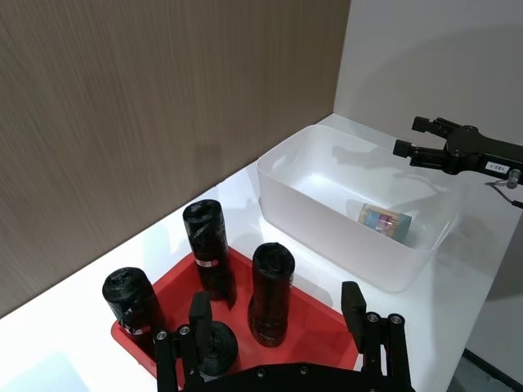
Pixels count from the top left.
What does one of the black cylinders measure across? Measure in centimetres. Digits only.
3.9

